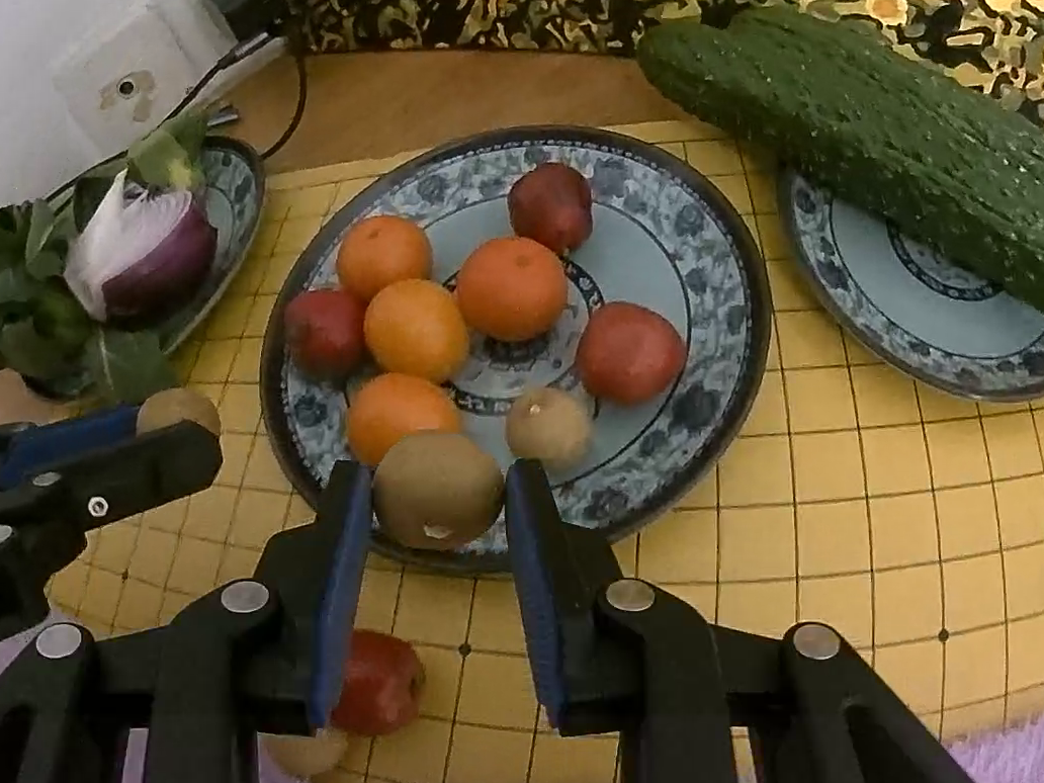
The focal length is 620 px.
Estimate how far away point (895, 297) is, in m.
0.169
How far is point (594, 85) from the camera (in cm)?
29.1
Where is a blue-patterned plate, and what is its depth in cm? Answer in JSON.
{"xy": [668, 248], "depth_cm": 20.8}
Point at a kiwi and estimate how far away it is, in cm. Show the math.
Location: (437, 486)
Edge pixels: (438, 431), (438, 549)
Size in pixels = 549 - 431 = 118 px
Real size ≈ 2.4 cm
Depth = focal length × real size / size in pixels = 620 × 2.4 / 118 = 12.6 cm
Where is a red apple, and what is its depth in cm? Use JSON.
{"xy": [380, 691], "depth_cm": 13.6}
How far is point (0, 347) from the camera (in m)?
0.234
